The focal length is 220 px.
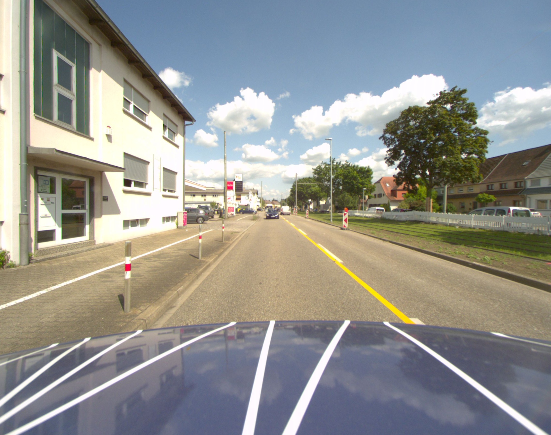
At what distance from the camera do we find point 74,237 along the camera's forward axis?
24.2ft

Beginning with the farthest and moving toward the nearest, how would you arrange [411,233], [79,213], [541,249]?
[411,233] → [541,249] → [79,213]

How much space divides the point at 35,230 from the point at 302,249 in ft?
25.8

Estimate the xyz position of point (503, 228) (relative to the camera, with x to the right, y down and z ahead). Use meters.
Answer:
(14.53, 0.69, 14.31)

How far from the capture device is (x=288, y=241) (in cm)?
1057

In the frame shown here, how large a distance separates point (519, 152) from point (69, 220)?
52367 mm

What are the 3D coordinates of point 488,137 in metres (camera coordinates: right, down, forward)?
(18.58, -6.98, 19.39)

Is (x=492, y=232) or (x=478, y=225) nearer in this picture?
(x=492, y=232)

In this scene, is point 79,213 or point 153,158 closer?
point 79,213

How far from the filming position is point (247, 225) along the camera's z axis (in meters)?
19.8

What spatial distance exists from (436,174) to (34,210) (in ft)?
101

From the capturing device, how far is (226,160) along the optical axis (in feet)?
89.7

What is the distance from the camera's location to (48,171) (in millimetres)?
5798

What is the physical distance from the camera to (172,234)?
40.3ft

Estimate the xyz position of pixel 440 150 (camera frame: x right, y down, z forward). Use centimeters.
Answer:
(1477, -598, 1987)

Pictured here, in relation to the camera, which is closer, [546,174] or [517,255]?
[517,255]

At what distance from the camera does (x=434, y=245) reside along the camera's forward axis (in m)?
10.1

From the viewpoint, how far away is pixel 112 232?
27.0 ft

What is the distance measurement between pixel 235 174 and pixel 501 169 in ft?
138

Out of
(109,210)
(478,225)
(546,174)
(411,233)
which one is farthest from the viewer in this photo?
(546,174)

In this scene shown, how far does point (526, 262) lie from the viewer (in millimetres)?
6976

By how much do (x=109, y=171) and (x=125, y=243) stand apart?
3310mm

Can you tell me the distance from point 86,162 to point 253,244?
6.62 metres
